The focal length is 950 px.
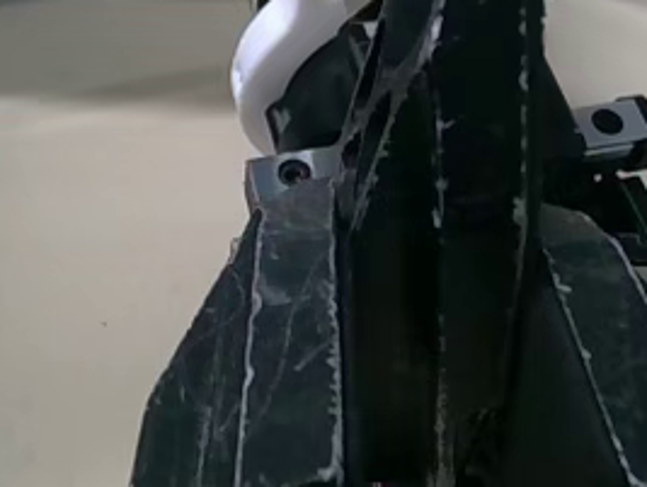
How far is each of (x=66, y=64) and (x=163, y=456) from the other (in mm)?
208

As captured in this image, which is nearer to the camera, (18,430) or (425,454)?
(425,454)

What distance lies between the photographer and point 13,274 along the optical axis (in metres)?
0.208

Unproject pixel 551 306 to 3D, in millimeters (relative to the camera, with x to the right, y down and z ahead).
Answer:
(17, 5, 73)

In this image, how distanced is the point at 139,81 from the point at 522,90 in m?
0.193

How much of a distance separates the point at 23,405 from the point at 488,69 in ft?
0.472

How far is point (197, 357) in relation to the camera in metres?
0.070

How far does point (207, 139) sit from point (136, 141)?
0.056 feet

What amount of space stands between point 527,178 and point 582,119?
0.314 feet

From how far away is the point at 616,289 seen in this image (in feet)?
0.243

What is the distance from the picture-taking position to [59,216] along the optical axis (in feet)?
0.718

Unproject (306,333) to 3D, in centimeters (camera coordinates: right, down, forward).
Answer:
(-0.1, 0.6, 6.8)

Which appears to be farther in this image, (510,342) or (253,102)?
(253,102)

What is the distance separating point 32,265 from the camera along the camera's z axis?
21.0cm

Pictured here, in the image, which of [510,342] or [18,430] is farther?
[18,430]

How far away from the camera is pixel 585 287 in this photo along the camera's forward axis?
0.244 feet

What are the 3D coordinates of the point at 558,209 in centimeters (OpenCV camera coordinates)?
(2.1, -0.3, 8.6)

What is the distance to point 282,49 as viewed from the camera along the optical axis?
164 millimetres

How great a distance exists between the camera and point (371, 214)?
0.077 metres

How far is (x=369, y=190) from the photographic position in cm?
7.6
